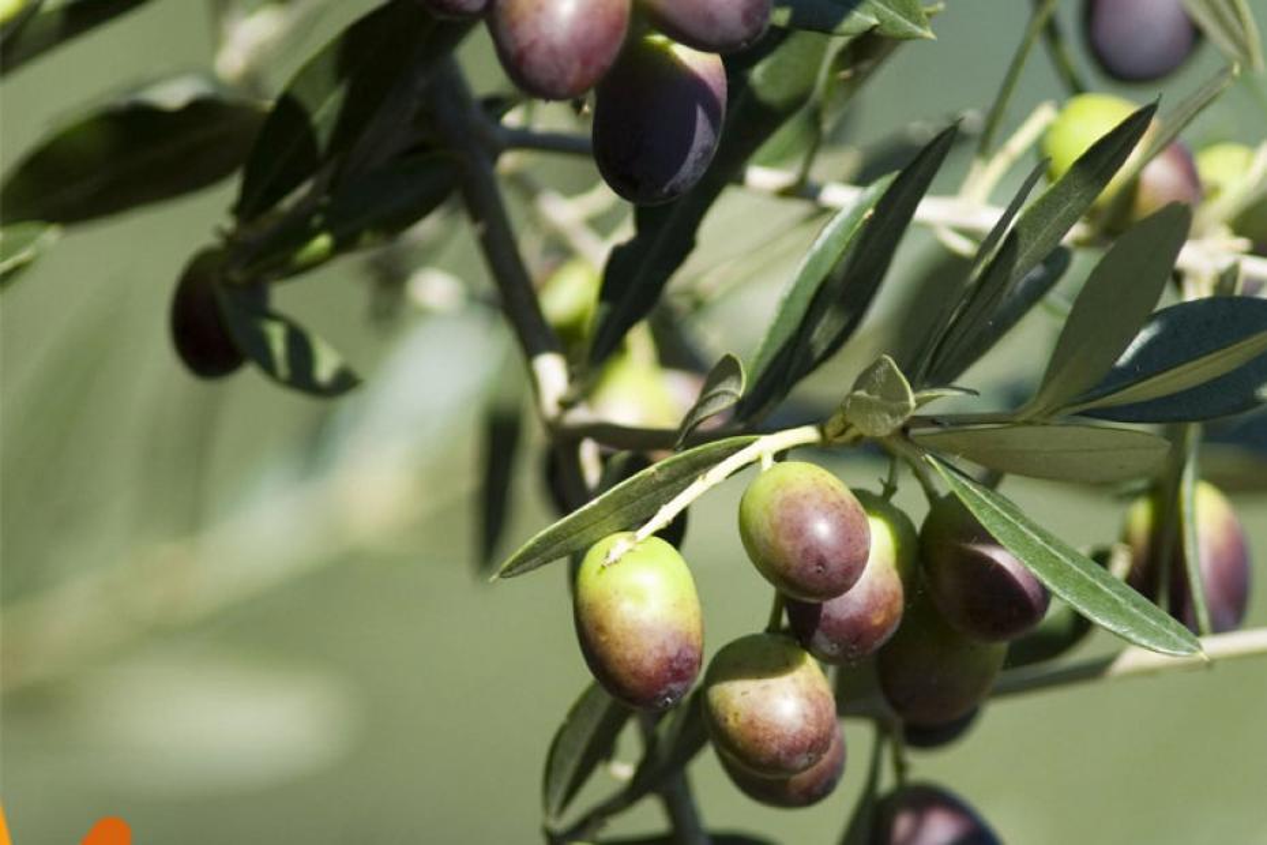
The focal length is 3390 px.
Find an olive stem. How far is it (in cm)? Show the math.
Location: (500, 241)
Endpoints: (443, 67), (557, 416)
Apparent span = √((557 − 443)² + (416 − 67)²) = 367 px
True span ≈ 5.4 cm
Depth = focal length × true span ÷ apparent span = 3390 × 5.4 ÷ 367 = 49.9 cm
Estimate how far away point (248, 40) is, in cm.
62.9
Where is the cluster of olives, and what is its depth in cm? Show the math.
Location: (831, 622)
Endpoints: (582, 650), (1044, 597)
Apparent span = √((1044 − 582)² + (650 − 597)²) = 465 px
True span ≈ 5.9 cm
Depth = focal length × true span ÷ apparent span = 3390 × 5.9 ÷ 465 = 43.0 cm
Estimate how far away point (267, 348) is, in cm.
51.3
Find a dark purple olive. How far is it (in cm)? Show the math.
Location: (658, 119)
Endpoints: (634, 202), (679, 44)
Apparent span = √((679 − 634)² + (202 − 44)²) = 164 px
True span ≈ 2.0 cm
Depth = focal length × true span ÷ apparent span = 3390 × 2.0 ÷ 164 = 41.3 cm
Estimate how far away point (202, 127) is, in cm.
52.1
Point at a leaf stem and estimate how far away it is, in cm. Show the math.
Location: (718, 477)
Endpoints: (606, 559), (816, 425)
Apparent span = √((816 − 606)² + (559 − 425)²) = 249 px
True span ≈ 3.1 cm
Depth = focal length × true span ÷ apparent span = 3390 × 3.1 ÷ 249 = 42.2 cm
